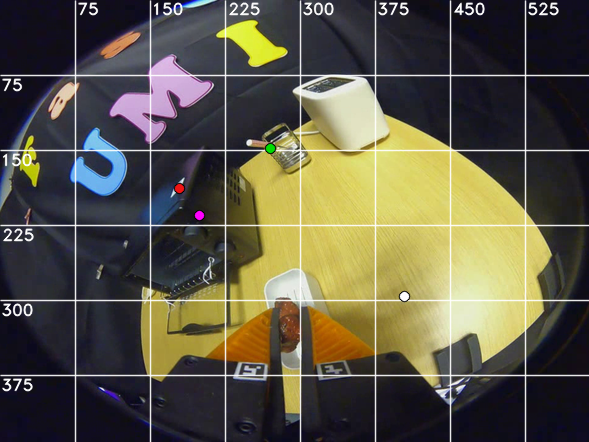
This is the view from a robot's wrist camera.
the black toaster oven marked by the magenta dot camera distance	26.6 cm
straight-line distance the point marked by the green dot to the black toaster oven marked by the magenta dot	25.5 cm
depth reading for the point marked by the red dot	29.0 cm
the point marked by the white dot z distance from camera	20.0 cm
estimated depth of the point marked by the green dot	42.8 cm
